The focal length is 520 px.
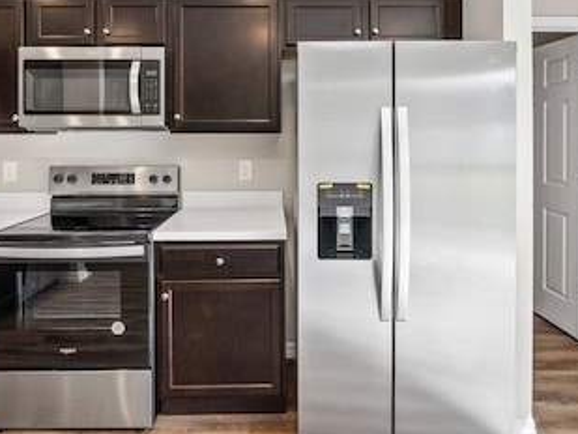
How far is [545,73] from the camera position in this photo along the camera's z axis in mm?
3673

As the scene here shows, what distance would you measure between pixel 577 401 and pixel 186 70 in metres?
2.68

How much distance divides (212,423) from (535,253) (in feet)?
8.86

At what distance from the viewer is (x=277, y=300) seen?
257 cm

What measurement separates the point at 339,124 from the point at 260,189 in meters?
1.13

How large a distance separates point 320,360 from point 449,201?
2.84 ft

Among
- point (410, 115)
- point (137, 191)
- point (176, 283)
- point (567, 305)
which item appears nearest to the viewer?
point (410, 115)

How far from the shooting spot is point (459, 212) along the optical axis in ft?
7.21

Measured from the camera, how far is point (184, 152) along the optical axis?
3.12 meters

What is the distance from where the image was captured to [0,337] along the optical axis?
2464 millimetres

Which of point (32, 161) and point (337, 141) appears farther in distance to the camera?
point (32, 161)

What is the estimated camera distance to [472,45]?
2.10 metres

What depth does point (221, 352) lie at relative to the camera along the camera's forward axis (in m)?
2.60

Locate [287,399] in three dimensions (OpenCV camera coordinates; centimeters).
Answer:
(-1, 93, 284)

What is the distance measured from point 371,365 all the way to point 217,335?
750mm

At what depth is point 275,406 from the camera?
269 cm

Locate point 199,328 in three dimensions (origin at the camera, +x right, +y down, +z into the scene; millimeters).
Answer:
(-434, 520, 2573)

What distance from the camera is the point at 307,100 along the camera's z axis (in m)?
2.12

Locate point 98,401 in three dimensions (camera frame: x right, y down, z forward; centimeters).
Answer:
(-89, 84, 252)

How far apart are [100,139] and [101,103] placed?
1.52ft

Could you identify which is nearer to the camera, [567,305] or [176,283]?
[176,283]

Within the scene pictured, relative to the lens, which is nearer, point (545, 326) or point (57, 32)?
point (57, 32)

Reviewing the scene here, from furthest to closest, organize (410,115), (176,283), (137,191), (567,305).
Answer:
(567,305) > (137,191) > (176,283) > (410,115)
